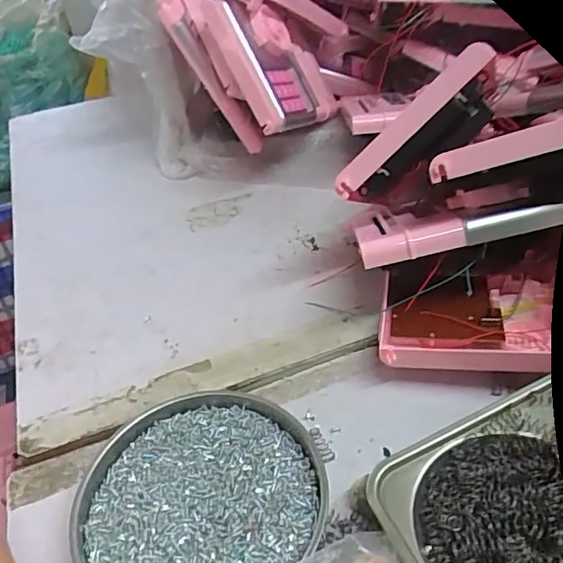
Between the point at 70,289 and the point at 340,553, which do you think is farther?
the point at 70,289

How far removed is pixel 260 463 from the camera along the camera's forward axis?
33.1 cm

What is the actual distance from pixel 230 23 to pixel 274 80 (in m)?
0.065

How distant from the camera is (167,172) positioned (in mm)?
625

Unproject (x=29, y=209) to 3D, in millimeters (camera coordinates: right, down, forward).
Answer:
(-268, -76, 594)

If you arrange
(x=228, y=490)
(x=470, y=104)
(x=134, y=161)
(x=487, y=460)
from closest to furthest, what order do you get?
1. (x=487, y=460)
2. (x=228, y=490)
3. (x=470, y=104)
4. (x=134, y=161)

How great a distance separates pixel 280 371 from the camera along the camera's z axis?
1.284 ft

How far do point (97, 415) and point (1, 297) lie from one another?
3.159 feet

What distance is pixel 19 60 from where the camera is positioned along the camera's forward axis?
1.834m

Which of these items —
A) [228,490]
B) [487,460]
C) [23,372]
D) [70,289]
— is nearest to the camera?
[487,460]

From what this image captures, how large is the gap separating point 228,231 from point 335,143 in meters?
0.170

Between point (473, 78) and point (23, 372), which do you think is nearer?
point (473, 78)

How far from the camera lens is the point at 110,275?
495 mm

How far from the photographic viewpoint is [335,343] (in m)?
0.404

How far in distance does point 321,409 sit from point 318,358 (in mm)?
41

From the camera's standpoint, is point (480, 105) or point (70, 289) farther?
point (70, 289)

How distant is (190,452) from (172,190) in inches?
13.24

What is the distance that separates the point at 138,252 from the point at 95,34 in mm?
227

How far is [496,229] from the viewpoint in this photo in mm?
358

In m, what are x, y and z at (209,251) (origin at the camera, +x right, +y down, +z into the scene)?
(-0.066, -0.028, 0.512)

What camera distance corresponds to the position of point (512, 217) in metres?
0.356

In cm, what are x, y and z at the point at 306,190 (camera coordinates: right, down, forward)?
(2.6, -9.2, 56.7)

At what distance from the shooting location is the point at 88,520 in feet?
1.005
